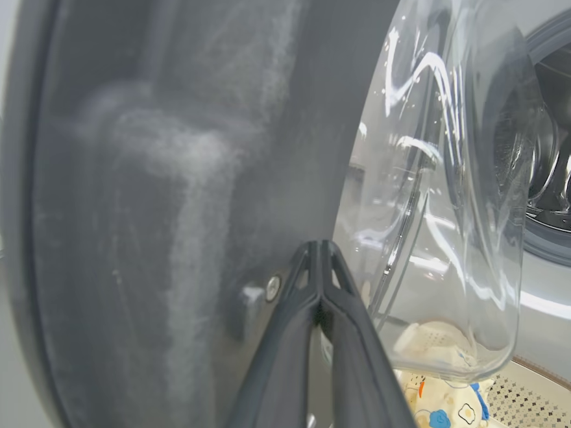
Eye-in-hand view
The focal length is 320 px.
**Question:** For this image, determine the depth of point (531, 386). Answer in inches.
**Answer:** 18.0 inches

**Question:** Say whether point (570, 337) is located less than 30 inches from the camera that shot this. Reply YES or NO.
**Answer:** YES

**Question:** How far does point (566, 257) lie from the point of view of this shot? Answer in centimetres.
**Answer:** 40.3 centimetres

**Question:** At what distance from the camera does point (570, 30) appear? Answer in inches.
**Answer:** 11.8 inches

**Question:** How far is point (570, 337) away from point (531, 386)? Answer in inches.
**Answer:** 3.9 inches

